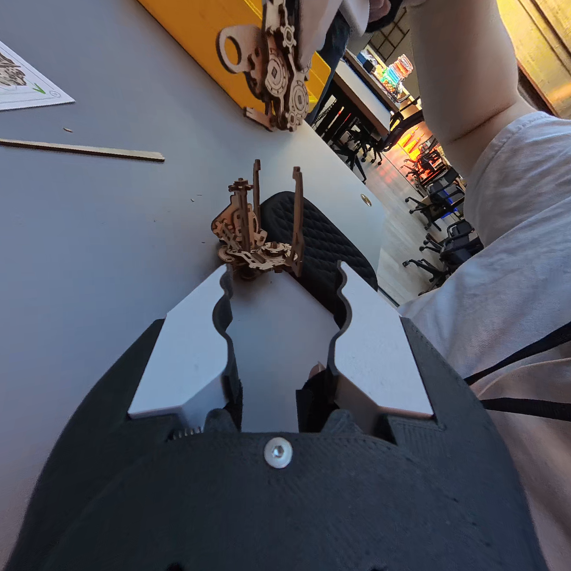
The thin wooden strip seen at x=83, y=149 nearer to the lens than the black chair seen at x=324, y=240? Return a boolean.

True

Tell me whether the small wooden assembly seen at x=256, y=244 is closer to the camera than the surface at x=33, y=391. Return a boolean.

False

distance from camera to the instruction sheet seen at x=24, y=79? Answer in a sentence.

The range from the camera to the instruction sheet seen at x=24, y=79 is 18.2 cm.

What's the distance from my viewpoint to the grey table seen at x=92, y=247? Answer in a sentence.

The grey table seen at x=92, y=247 sits 15.3 cm from the camera.

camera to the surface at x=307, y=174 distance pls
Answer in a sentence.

From the look of it, the surface at x=307, y=174 is 41.2 cm from the camera.

